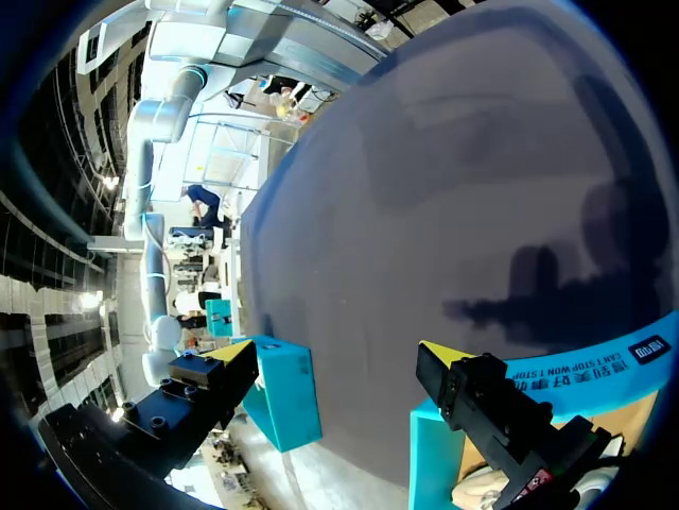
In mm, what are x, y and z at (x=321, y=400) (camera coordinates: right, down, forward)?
(-42, 373, 516)

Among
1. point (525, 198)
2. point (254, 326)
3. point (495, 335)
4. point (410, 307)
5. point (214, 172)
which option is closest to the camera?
point (525, 198)

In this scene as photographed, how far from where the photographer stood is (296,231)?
63.4 cm

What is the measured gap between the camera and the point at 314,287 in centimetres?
55.1

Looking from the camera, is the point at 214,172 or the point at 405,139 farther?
the point at 214,172

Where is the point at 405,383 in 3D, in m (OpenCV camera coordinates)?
(0.115, 0.208, 0.328)

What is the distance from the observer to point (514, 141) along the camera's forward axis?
19.8cm

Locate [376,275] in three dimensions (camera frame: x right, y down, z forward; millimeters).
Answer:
(68, 28, 396)

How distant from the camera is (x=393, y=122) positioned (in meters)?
0.36

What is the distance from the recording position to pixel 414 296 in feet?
1.09

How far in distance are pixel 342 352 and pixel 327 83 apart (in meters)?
0.99

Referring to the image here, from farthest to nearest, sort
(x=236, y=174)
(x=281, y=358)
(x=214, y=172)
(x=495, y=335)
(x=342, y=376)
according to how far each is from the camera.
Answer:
(x=236, y=174) > (x=214, y=172) > (x=281, y=358) > (x=342, y=376) > (x=495, y=335)

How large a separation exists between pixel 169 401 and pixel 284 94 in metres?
2.78

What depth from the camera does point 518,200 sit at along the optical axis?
0.676 feet

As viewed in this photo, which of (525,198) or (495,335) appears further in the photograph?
(495,335)

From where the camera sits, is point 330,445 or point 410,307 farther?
point 330,445

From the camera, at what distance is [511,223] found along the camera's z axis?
216 millimetres

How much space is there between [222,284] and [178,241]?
2.58 meters

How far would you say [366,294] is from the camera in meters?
0.41

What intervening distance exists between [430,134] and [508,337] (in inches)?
12.75

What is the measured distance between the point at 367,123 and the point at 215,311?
1561 mm

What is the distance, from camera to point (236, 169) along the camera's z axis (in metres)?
3.86

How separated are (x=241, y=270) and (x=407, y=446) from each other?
108.2 centimetres
